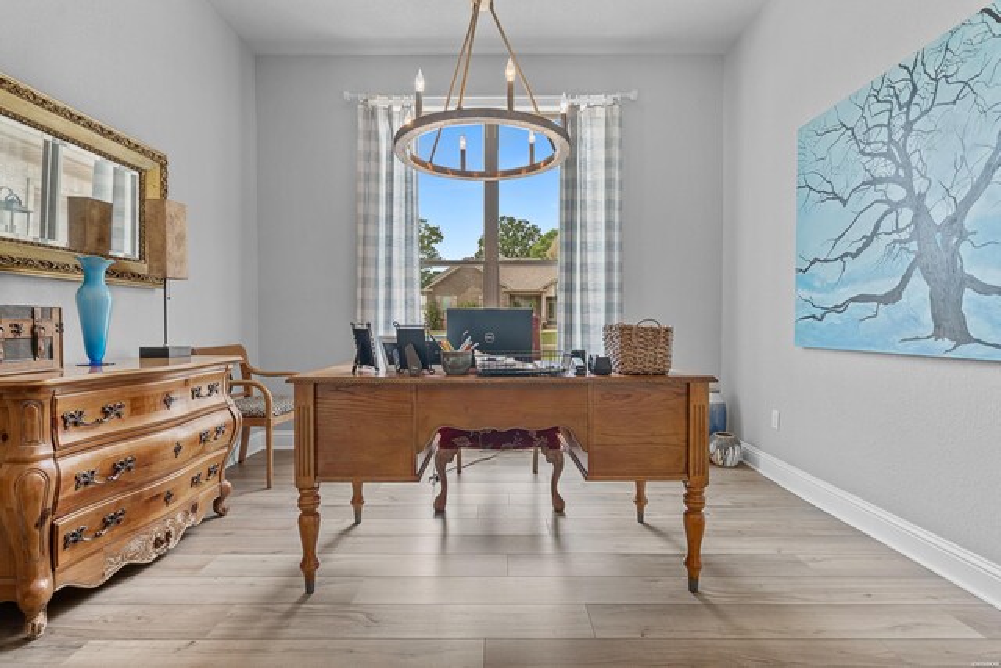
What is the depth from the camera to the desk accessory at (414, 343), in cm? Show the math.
Edge pixels: (397, 322), (402, 370)
Real span across the line of sight: about 18.4 cm
Span in pixels = sqrt((402 - 397)^2 + (370 - 322)^2) = 48 px
Focal length: about 500 px
Distance from the camera = focal length * real span / span in pixels = 500 * 18.4 / 48 = 191.7 cm
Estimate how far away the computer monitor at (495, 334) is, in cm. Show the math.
Edge pixels: (446, 331), (534, 331)
Real span across the line of sight: about 39.2 cm
Span in pixels = 534 - 446 = 88 px
Distance from the camera = focal length * real span / span in pixels = 500 * 39.2 / 88 = 222.7 cm
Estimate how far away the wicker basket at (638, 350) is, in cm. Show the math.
Edge pixels: (603, 346), (673, 346)
Real span across the line of sight: about 25.8 cm
Span in pixels = 673 - 603 = 70 px
Distance from the camera = focal length * real span / span in pixels = 500 * 25.8 / 70 = 184.3 cm
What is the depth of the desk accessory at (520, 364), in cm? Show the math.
Edge pixels: (474, 364), (564, 364)
Real span across the line of sight: about 34.6 cm
Span in pixels = 564 - 474 = 90 px
Distance from the camera = focal length * real span / span in pixels = 500 * 34.6 / 90 = 192.2 cm
